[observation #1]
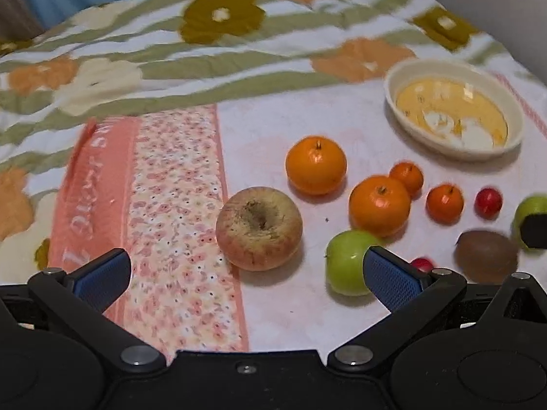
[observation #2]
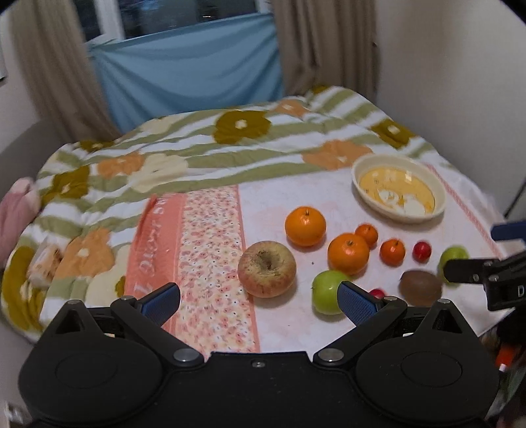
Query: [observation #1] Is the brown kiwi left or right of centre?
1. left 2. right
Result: 2
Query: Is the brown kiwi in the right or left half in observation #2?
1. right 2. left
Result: 1
